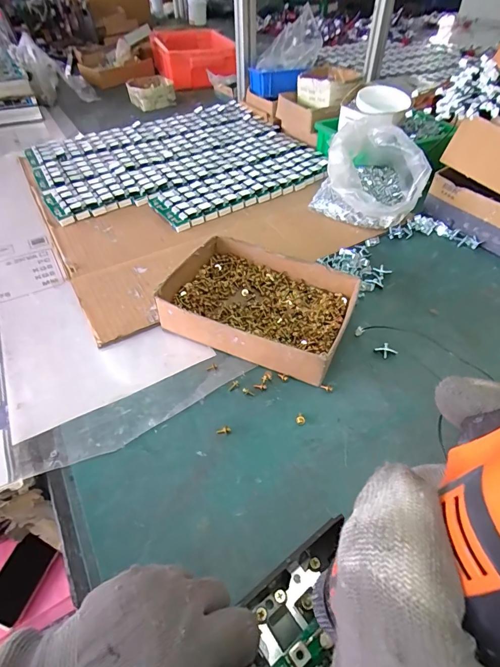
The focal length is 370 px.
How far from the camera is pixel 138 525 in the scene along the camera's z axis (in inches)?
12.07

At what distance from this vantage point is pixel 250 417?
373 mm

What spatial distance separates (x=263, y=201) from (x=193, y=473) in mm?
500

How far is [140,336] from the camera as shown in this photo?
446 mm

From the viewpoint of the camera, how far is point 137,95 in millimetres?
1114

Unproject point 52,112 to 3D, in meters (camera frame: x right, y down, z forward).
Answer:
(-0.655, -0.732, 1.217)

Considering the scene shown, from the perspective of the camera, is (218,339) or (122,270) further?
(122,270)

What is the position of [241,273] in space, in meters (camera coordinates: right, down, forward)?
(-0.012, -0.082, 0.500)

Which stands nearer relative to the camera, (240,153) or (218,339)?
(218,339)

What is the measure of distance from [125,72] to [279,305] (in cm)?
160.4

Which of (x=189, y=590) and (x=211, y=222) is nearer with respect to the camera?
(x=189, y=590)

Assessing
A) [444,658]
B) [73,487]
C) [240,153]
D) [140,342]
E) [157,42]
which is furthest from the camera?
[157,42]

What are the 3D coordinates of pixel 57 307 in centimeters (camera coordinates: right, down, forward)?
(-25.4, -3.4, 48.3)

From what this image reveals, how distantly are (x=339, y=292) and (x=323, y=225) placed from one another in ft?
0.66

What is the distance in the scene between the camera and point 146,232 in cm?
60.1

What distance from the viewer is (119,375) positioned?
16.04 inches

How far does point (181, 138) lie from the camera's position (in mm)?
838

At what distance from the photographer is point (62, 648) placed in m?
0.17

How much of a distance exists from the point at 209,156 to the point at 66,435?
636 mm

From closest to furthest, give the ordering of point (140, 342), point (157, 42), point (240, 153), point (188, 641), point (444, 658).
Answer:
point (444, 658) → point (188, 641) → point (140, 342) → point (240, 153) → point (157, 42)

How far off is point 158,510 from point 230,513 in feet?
0.20

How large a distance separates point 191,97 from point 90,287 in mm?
985

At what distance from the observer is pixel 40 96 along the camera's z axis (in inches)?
48.10
